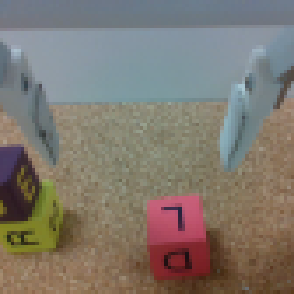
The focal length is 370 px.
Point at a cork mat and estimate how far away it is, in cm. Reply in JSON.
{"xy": [141, 176], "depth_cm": 29.5}
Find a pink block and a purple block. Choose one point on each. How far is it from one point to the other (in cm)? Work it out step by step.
Pink block: pixel (180, 236), depth ≈ 20.6 cm
Purple block: pixel (19, 176), depth ≈ 22.0 cm
Gap in the image plane ≈ 10.0 cm
Depth gap = 22.0 − 20.6 = 1.4 cm
Straight-line distance = √(gap in the image plane² + depth gap²) = √(10.0² + 1.4²) = 10.1 cm
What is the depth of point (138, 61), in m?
0.375
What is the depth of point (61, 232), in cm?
26.1
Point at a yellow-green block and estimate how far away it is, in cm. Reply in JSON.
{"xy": [33, 218], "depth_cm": 23.2}
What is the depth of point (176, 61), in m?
0.370
